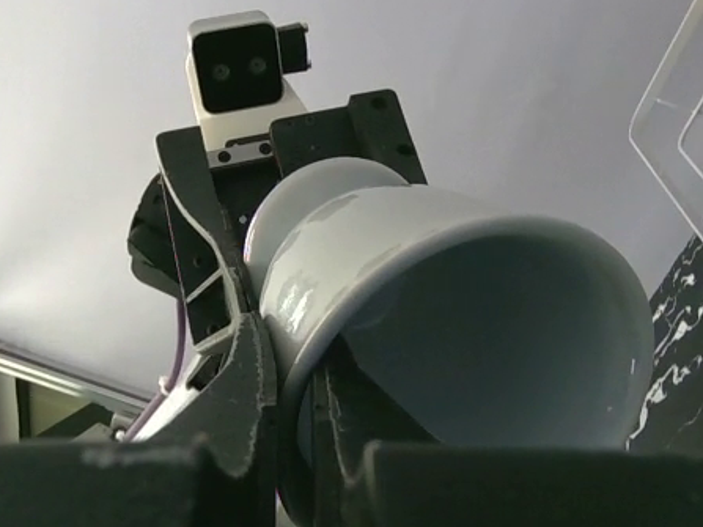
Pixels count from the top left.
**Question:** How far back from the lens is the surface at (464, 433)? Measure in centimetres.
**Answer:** 16.7 centimetres

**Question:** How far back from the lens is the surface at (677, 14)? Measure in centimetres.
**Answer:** 56.5 centimetres

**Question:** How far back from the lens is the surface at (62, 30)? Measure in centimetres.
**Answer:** 65.6 centimetres

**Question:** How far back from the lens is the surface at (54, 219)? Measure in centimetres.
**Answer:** 80.2 centimetres

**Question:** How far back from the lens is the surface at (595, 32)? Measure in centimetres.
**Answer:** 58.3 centimetres

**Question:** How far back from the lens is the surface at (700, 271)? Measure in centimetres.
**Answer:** 57.2 centimetres

